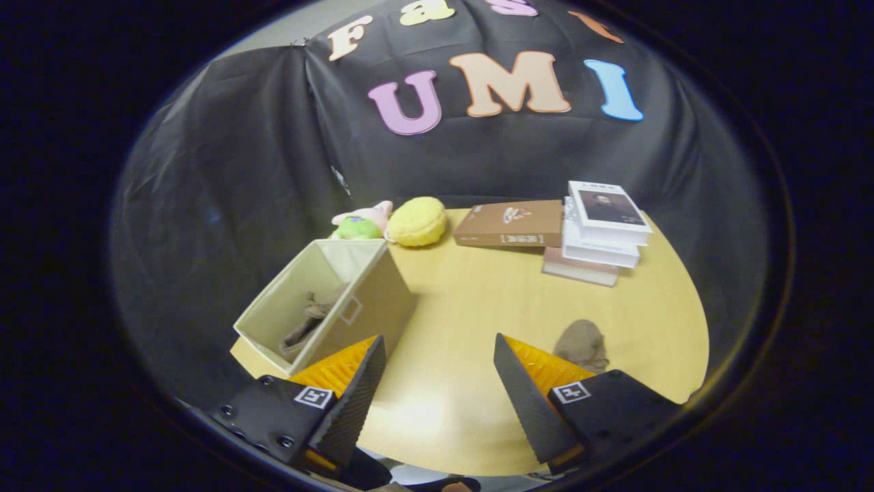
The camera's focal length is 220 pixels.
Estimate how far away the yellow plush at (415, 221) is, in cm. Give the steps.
Physical size ≈ 15.5 cm
Edge pixels: (388, 221), (446, 221)
Apparent size = 446 − 388 = 58 px
Depth = focal length × physical size / apparent size = 220 × 15.5 / 58 = 58.8 cm
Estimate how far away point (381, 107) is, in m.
0.732
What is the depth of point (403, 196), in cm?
103.0
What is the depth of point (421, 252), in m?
0.601
